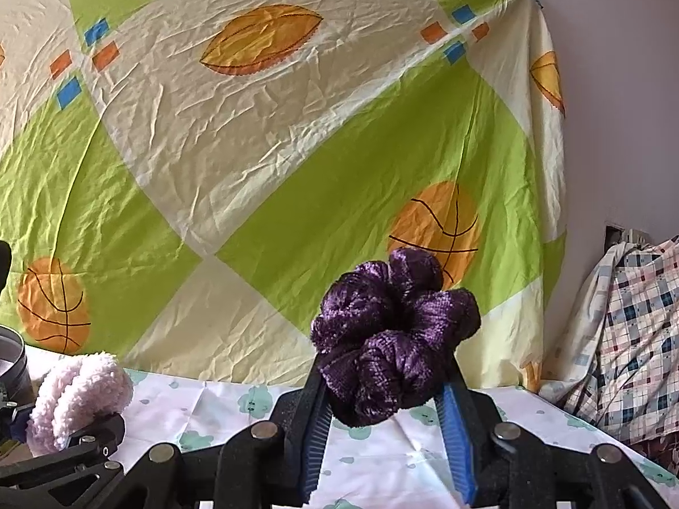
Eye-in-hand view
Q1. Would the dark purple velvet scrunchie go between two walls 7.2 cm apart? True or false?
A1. true

